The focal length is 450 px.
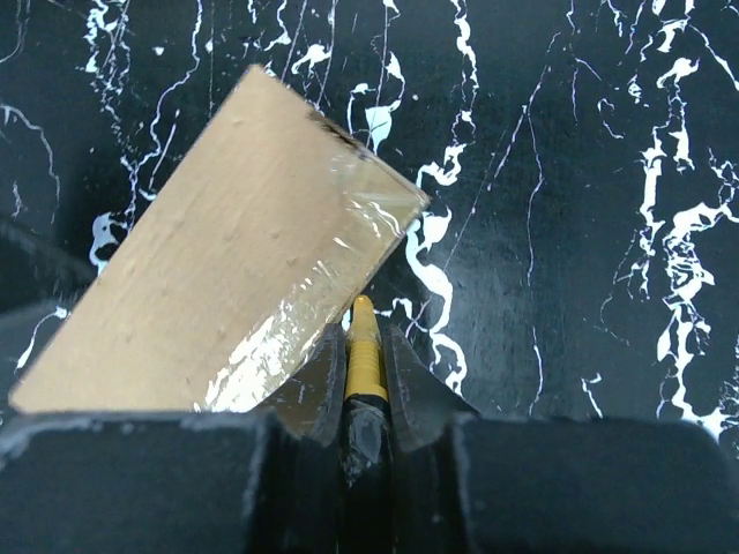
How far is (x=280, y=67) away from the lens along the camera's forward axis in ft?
0.77

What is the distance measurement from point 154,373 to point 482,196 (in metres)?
0.18

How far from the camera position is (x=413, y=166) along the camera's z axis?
23.7cm

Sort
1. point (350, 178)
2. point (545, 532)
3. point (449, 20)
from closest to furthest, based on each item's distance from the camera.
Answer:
point (545, 532), point (350, 178), point (449, 20)

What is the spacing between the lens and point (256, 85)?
0.18m

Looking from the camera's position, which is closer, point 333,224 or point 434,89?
point 333,224

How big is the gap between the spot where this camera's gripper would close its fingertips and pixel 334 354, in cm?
3.5

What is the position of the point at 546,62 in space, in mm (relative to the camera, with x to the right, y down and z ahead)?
(90, -114, 233)

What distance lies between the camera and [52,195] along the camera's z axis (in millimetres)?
241

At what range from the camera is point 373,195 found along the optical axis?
186 mm

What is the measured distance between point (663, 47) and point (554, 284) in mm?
134

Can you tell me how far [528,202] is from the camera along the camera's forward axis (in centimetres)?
23.7

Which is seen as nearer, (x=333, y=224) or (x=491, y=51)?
(x=333, y=224)

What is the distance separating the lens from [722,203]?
0.24 m

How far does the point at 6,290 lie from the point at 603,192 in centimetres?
27.4

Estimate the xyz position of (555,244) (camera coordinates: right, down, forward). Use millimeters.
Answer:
(96, -20, 238)

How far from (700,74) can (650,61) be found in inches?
1.05

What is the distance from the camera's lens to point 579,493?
0.102 feet

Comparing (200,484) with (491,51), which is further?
(491,51)

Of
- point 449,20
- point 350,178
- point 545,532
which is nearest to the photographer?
point 545,532

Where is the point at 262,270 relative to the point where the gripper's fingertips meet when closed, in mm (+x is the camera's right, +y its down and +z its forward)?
(-45, -24, 41)

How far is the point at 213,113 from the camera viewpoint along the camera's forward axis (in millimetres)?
237

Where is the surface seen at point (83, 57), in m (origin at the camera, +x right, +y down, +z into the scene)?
(-0.154, -0.119, 0.236)

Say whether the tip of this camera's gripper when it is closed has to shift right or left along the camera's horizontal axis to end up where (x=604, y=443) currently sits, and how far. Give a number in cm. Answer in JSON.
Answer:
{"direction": "right", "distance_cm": 1.9}

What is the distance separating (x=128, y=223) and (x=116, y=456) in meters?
0.24

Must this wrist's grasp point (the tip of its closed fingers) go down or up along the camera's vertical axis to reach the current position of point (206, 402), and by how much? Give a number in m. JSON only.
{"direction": "down", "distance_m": 0.032}

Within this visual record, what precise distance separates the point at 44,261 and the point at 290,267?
0.10 metres
